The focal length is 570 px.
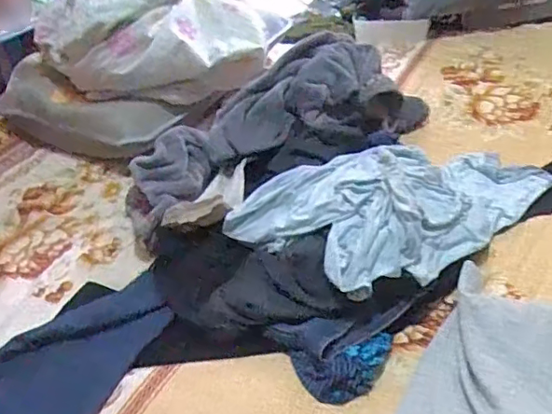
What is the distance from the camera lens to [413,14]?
4.703 ft

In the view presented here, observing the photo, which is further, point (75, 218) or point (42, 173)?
point (42, 173)

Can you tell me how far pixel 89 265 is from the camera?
919 mm

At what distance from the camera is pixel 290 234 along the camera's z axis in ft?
2.771

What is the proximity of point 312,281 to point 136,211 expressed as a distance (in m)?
0.365

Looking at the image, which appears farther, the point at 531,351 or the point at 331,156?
the point at 331,156

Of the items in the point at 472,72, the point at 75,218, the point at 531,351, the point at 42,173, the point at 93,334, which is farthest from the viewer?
the point at 472,72

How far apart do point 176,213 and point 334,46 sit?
466mm

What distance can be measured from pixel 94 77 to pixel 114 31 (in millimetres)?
100

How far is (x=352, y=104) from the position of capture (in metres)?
1.066

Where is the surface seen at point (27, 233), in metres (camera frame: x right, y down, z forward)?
(-0.432, 0.046, 0.993)

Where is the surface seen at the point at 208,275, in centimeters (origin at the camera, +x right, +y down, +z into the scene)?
(-10.0, 10.1, 84.1)

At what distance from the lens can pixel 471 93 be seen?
1.244 m

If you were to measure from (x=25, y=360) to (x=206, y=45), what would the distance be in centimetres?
67.4

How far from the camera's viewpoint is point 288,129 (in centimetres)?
105.7

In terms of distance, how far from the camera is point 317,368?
706mm

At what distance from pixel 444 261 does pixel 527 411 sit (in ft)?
0.774

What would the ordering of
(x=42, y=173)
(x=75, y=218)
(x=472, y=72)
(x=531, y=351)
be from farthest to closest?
1. (x=472, y=72)
2. (x=42, y=173)
3. (x=75, y=218)
4. (x=531, y=351)

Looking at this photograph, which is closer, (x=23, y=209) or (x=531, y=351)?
(x=531, y=351)

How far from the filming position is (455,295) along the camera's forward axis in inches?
31.72

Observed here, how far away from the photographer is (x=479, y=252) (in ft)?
2.788

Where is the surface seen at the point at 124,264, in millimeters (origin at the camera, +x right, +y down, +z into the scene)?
(-246, 93, 928)

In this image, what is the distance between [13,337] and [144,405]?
0.225 metres
